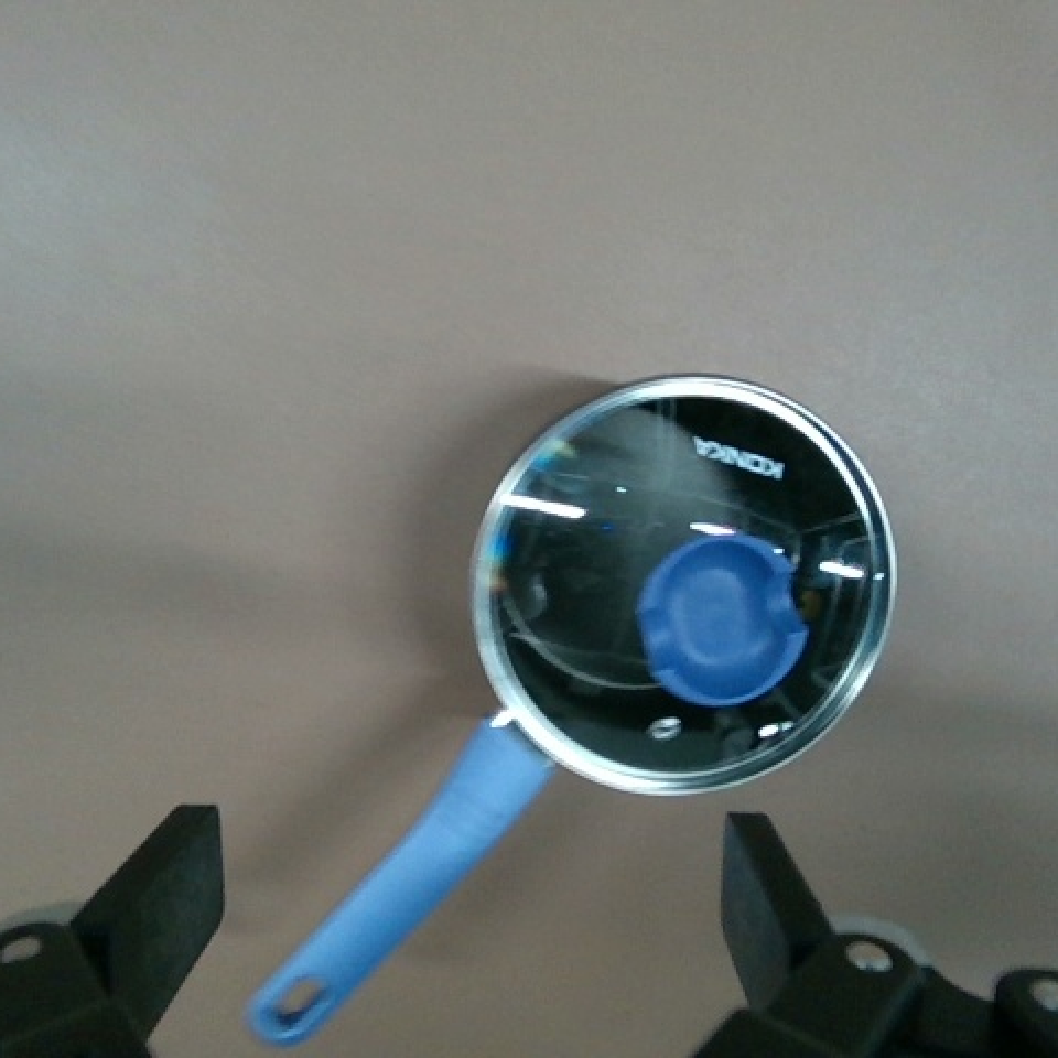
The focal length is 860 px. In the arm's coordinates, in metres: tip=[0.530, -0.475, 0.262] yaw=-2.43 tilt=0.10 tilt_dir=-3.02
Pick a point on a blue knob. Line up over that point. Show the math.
Blue knob: pixel (719, 622)
Spot straight below the gripper: (461, 590)
Error right in the picture: about 0.089 m
Error up in the picture: about 0.012 m (as if seen from straight overhead; perspective puts the point's pixel below the landing spot)
Picture right, in the arm's axes = (cos(yaw), sin(yaw)) = (cos(-2.43), sin(-2.43)) = (-0.757, -0.653)
Picture up, in the arm's axes = (-sin(yaw), cos(yaw)) = (0.653, -0.757)
Move = error right * picture right + error up * picture up = 0.089 * (-0.757, -0.653) + 0.012 * (0.653, -0.757) = (-0.060, -0.067) m
Target = tip + move = (0.530, -0.475) + (-0.060, -0.067) = (0.470, -0.542) m
Distance to move = sqrt((-0.060)^2 + (-0.067)^2) = 0.090 m
Lined up before the move (within 0.02 m)? 0.090 >= 0.02, so no
